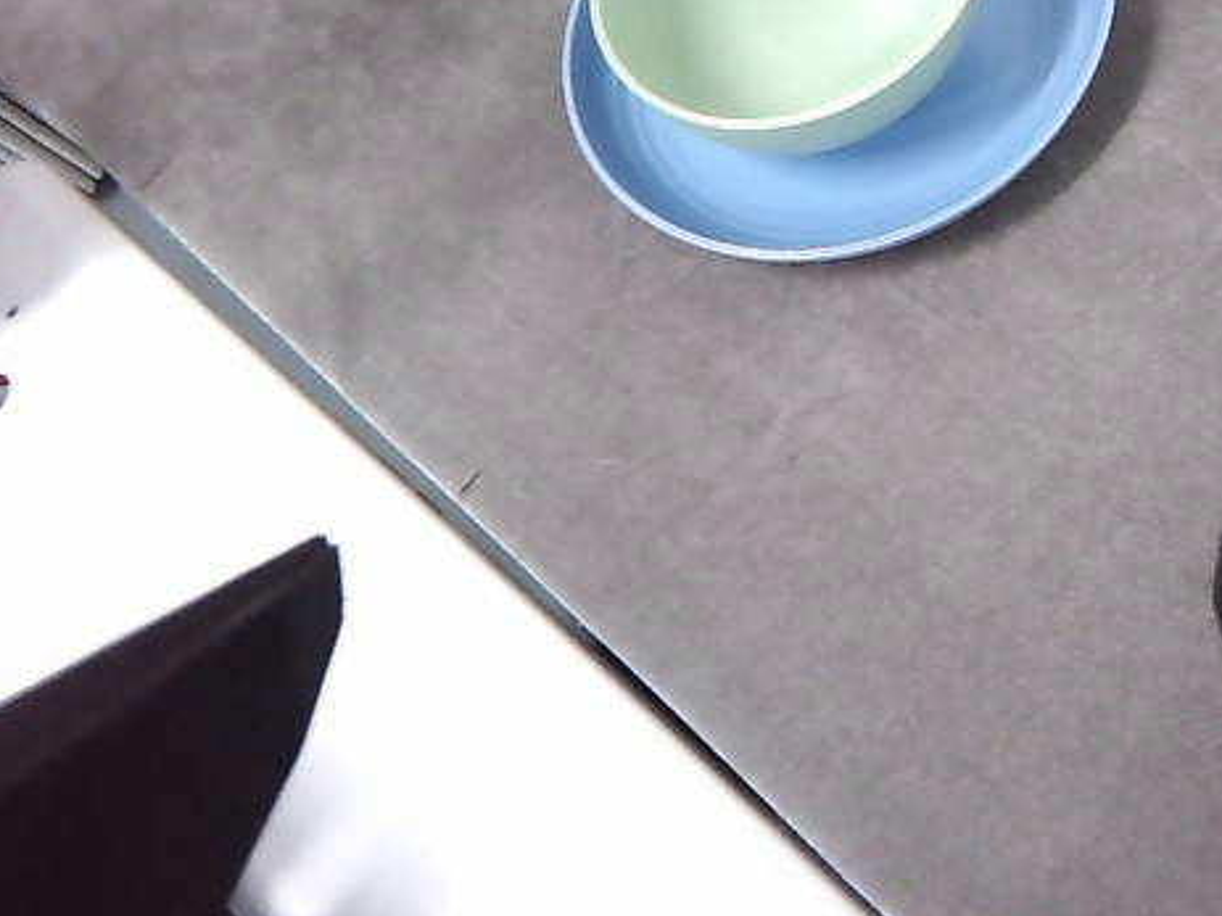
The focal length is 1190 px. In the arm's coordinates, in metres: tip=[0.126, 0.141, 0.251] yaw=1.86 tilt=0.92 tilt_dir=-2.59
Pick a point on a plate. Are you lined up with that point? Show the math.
Plate: pixel (867, 196)
Where the gripper would land if it went straight down: (1051, 804)
Gap right in the image ≈ -0.040 m
Gap up in the image ≈ 0.188 m
Image right, in the arm's axes = (cos(yaw), sin(yaw)) = (cos(1.86), sin(1.86)) = (-0.285, 0.958)
Image up, in the arm's axes = (-sin(yaw), cos(yaw)) = (-0.958, -0.285)
Move = gap right * image right + gap up * image up = -0.040 * (-0.285, 0.958) + 0.188 * (-0.958, -0.285) = (-0.169, -0.092) m
New position = tip + move = (0.126, 0.141) + (-0.169, -0.092) = (-0.043, 0.049) m
Distance to move = sqrt((-0.169)^2 + (-0.092)^2) = 0.192 m
Lined up (within 0.02 m)? 0.192 >= 0.02, so no
